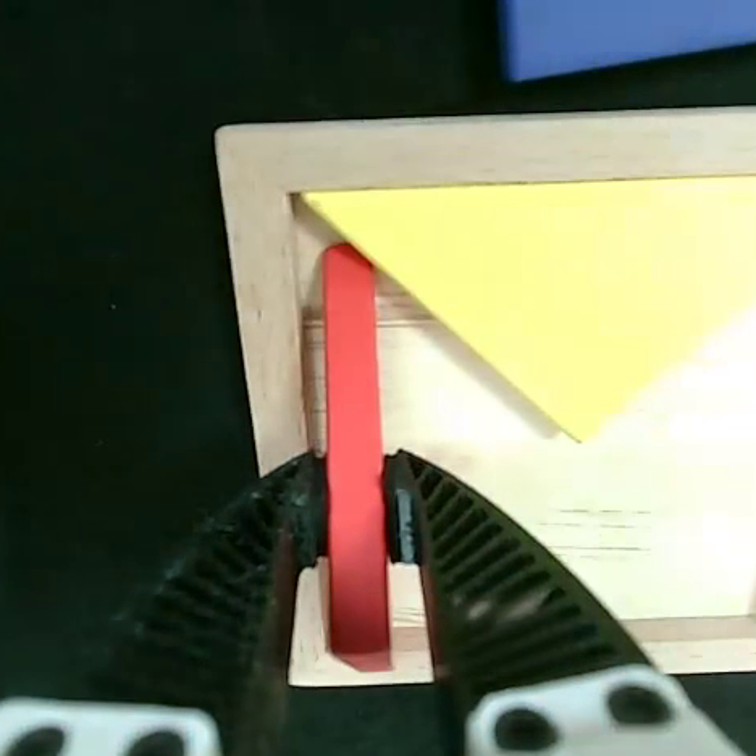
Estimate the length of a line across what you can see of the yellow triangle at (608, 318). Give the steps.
True span ≈ 4.5 cm
Edges: (603, 182), (613, 416)
Span in pixels = √((613 − 603)² + (416 − 182)²) = 234 px
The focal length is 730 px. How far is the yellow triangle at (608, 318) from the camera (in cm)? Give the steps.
Depth = focal length × true span ÷ span in pixels = 730 × 4.5 ÷ 234 = 14.0 cm
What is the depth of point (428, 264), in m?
0.129
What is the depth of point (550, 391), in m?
0.141
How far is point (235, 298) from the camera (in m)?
0.136
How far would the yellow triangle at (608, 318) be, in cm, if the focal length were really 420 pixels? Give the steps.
Depth = focal length × true span ÷ span in pixels = 420 × 4.5 ÷ 234 = 8.1 cm
